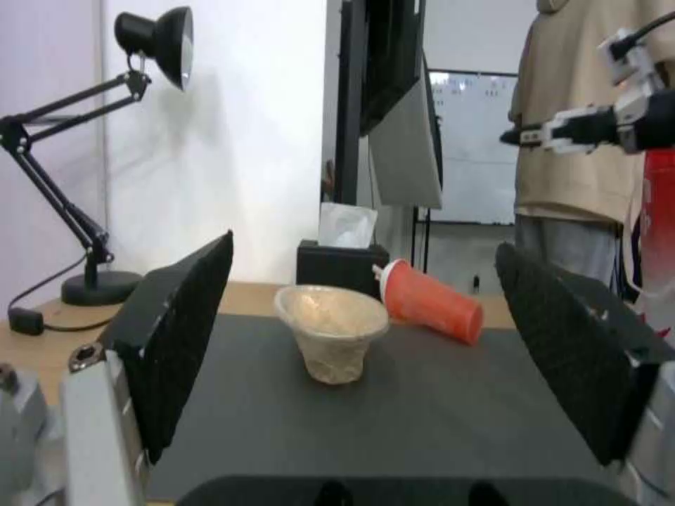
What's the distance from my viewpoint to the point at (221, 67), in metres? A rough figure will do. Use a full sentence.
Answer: Measured from the camera, the point at (221, 67) is 0.82 m away.
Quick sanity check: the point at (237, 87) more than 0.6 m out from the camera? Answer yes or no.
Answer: Yes.
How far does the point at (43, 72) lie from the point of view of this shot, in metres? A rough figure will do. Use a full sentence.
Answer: The distance from the camera to the point at (43, 72) is 0.79 m.
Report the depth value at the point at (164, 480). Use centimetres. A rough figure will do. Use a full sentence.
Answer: Relative to the camera, the point at (164, 480) sits at a depth of 29 cm.
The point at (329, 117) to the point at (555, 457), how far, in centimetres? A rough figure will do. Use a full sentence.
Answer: A straight line from the point at (329, 117) to the point at (555, 457) would be 262 cm long.
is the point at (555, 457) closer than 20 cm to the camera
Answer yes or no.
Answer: No.
